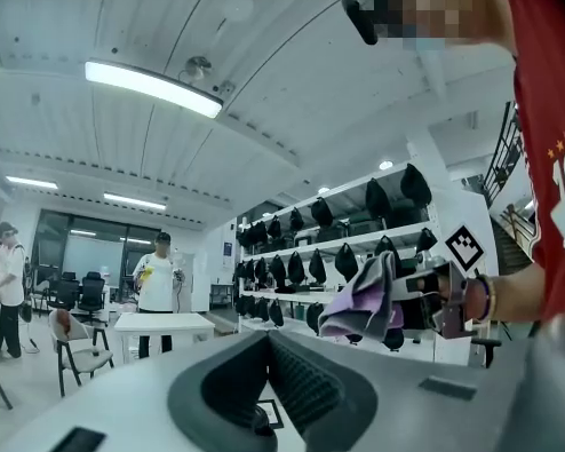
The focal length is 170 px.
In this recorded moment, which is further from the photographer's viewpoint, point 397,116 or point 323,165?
point 323,165

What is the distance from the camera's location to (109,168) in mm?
2082

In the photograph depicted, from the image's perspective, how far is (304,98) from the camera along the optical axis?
1.640 m

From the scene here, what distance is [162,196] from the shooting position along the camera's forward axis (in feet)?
10.413

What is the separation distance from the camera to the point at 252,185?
10.583 feet

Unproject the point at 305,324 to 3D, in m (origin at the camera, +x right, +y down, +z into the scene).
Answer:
(0.284, 1.098, 1.757)

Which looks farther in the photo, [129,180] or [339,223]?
[129,180]

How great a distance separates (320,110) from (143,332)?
267.1cm

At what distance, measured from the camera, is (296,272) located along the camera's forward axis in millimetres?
1424

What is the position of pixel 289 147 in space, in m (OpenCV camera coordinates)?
(0.114, -1.089, 2.320)

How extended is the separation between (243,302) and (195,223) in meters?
3.445

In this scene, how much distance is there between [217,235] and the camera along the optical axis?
4.766m

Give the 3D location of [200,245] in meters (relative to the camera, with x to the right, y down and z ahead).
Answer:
(-2.263, 0.511, 4.442)

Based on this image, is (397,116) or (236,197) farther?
(236,197)

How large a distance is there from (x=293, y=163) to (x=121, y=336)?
8.646ft

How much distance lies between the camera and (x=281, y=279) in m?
1.623

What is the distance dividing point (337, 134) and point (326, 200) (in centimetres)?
115.4

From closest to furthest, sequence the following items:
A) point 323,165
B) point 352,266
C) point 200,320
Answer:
point 352,266 → point 200,320 → point 323,165

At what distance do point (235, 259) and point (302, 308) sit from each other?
2.395 meters

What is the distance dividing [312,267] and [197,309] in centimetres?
397.0

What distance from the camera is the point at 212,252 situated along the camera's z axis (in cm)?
454.1

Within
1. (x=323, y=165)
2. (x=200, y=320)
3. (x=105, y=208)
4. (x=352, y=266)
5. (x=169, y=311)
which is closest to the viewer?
(x=352, y=266)

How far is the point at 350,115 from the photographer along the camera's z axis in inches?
71.34
